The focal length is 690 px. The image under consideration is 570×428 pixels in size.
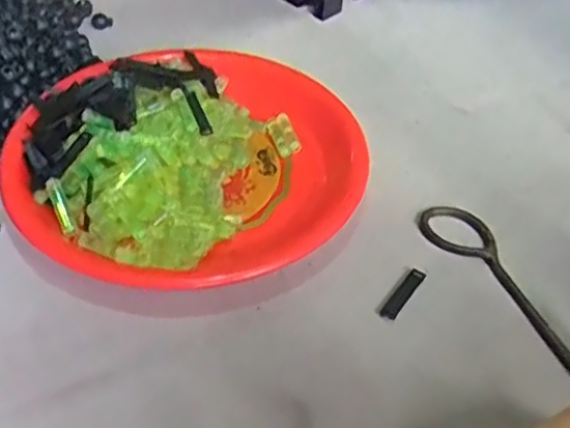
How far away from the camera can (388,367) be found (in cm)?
41.7

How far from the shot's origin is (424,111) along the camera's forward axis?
1.969 ft

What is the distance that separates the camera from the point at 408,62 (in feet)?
2.121

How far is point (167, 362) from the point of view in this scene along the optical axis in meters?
0.406

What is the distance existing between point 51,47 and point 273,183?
0.801ft

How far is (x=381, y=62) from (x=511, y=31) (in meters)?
0.211

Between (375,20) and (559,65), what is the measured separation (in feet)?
0.656

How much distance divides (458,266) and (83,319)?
249 millimetres

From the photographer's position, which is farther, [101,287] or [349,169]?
[349,169]

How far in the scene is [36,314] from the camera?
1.398 feet

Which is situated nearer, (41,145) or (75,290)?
(75,290)

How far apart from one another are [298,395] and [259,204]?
6.26 inches

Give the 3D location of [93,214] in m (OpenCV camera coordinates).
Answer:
(-0.127, 0.000, 0.461)

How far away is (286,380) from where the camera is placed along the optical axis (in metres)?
0.394

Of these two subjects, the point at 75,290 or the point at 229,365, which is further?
the point at 75,290

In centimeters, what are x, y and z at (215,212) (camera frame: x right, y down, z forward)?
(-4.7, -0.1, 47.1)

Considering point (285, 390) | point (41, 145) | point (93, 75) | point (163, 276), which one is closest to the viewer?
point (285, 390)

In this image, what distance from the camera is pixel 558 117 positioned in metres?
0.607

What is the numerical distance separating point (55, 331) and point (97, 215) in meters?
0.083

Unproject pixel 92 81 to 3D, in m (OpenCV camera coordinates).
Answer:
(-0.150, -0.104, 0.544)

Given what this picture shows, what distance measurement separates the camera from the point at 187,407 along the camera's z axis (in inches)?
15.18

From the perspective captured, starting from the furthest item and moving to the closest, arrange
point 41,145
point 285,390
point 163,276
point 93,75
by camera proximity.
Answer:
1. point 93,75
2. point 41,145
3. point 163,276
4. point 285,390

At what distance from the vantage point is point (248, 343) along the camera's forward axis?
410mm
